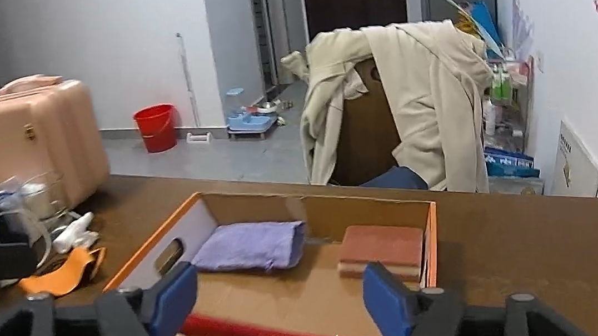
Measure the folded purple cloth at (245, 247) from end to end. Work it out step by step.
True span ≈ 13.8 cm
Edges: (200, 248), (303, 246)
Span in the image = sqrt((303 - 200)^2 + (248 - 246)^2) = 103 px
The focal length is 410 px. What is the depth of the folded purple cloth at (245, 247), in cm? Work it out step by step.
Distance = focal length * true span / span in the image = 410 * 13.8 / 103 = 54.9 cm
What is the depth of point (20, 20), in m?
3.24
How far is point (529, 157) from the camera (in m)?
1.69
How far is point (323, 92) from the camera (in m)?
1.14
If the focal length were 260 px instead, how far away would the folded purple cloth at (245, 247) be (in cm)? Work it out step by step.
Distance = focal length * true span / span in the image = 260 * 13.8 / 103 = 34.8 cm
